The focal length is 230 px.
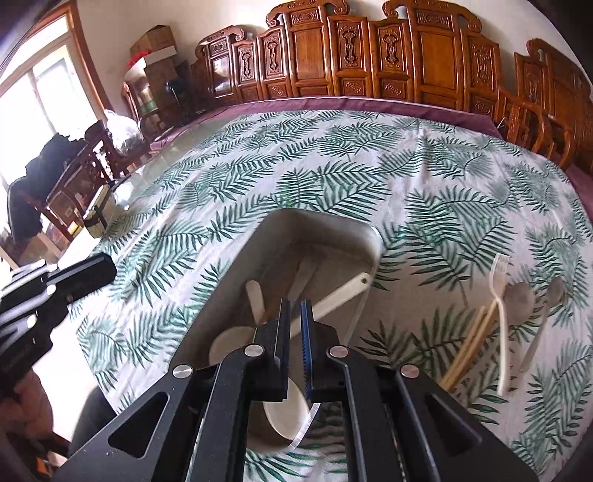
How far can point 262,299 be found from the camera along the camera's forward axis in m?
0.22

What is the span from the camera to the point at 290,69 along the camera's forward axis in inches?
41.65

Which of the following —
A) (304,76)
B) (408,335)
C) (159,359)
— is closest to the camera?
(408,335)

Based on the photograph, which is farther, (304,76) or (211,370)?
(304,76)

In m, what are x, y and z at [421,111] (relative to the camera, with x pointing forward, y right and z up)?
(0.764, 0.560, 0.616)

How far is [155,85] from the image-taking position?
1.19 metres

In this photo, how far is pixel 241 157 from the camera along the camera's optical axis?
1.534 ft

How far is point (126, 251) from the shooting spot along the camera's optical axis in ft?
1.17

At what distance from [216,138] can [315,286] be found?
589 mm

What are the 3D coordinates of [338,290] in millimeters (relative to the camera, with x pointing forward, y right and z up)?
(205, 39, -37)

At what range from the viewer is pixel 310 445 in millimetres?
139

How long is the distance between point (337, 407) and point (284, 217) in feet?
0.64

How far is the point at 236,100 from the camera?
4.437 ft

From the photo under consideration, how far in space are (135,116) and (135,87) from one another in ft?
0.90

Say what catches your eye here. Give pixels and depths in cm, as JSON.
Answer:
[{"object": "tray", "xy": [374, 241], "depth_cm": 19.8}]

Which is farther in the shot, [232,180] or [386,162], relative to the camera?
[232,180]

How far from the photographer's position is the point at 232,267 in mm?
207

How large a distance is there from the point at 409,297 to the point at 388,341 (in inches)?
1.99
